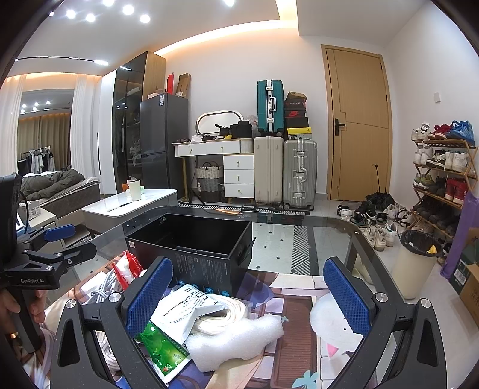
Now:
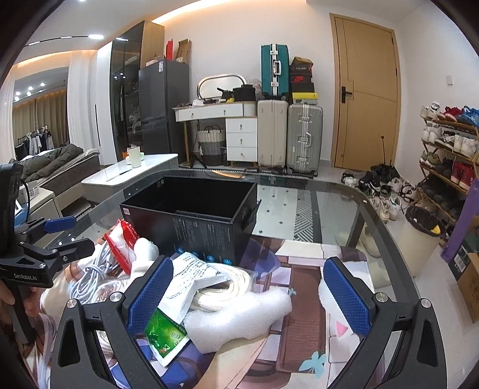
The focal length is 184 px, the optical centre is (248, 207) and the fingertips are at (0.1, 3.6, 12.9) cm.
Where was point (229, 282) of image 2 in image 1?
[226, 310]
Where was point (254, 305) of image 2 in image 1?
[249, 329]
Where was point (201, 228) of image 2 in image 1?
[201, 263]
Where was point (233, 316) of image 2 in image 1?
[230, 338]
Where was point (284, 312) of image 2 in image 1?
[277, 336]
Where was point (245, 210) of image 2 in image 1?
[240, 247]
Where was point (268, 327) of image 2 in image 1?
[262, 349]
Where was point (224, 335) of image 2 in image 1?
[222, 355]
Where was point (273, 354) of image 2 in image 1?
[267, 373]
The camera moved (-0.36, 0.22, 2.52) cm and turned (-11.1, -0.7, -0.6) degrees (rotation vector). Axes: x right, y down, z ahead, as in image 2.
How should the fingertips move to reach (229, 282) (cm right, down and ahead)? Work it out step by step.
In image 1: (226, 310)
Lens distortion: too large to triangulate
Depth by eye ≈ 17.8 cm
Right of the camera ≈ -2.0 cm
Down from the camera ≈ 7.7 cm
Offset = (right, down, depth) - fingertips = (-2.0, 7.7, 17.8) - (0.1, 3.6, 12.9) = (-2.1, 4.1, 4.9) cm
Between the fingers? no
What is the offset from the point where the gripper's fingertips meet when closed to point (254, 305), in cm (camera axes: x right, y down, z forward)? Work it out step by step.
In image 1: (249, 329)
Lens distortion: too large to triangulate
Depth by eye ≈ 13.3 cm
Right of the camera ≈ 0.5 cm
Down from the camera ≈ 7.8 cm
Offset = (right, down, depth) - fingertips = (0.5, 7.8, 13.3) - (0.1, 3.6, 12.9) = (0.4, 4.2, 0.4) cm
Between the fingers? no
